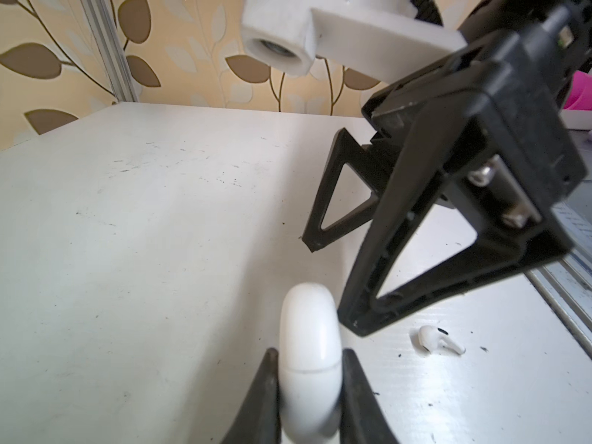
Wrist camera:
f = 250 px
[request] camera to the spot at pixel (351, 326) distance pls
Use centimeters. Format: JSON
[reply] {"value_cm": 9.5}
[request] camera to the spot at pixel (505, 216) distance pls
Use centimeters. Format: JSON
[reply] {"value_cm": 7.7}
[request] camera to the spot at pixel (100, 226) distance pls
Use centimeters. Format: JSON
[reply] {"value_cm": 28.1}
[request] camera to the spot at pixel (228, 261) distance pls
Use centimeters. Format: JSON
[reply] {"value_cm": 24.3}
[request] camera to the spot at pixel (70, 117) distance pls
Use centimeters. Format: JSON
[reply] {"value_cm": 55.5}
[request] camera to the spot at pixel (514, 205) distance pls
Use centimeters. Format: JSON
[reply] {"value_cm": 7.4}
